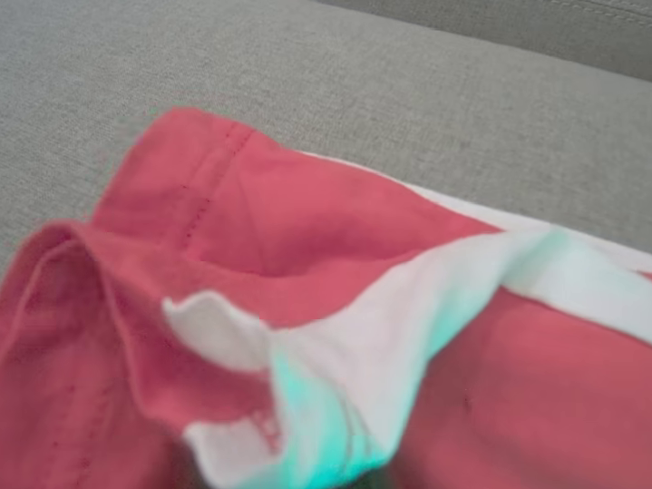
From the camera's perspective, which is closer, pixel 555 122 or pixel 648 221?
pixel 648 221

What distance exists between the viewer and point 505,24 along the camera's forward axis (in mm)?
326

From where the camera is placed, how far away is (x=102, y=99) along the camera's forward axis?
18.3 centimetres

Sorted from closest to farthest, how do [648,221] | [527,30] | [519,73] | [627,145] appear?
[648,221] → [627,145] → [519,73] → [527,30]

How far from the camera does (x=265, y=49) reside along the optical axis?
20.7 centimetres

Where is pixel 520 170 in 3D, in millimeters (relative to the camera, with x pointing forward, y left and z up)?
(161, -66, 25)

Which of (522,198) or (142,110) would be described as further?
(142,110)

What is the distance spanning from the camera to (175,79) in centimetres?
19.1

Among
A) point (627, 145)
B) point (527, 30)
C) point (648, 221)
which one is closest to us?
point (648, 221)

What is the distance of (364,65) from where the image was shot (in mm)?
200

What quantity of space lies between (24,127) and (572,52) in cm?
33.1

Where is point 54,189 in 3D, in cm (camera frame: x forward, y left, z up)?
(15.2, 9.6, 2.0)

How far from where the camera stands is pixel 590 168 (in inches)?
6.44

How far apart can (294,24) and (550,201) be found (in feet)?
0.485

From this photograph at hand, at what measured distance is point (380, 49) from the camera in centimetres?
21.0

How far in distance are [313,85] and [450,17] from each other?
7.86 inches

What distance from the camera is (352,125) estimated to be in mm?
174

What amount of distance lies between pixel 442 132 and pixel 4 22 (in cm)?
23.2

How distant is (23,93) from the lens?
186 mm

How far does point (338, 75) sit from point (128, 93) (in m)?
0.089

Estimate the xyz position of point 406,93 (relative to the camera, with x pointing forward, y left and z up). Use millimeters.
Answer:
(188, -32, 61)

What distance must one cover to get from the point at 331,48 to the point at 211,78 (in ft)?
0.187

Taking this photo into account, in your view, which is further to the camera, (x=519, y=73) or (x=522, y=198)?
(x=519, y=73)
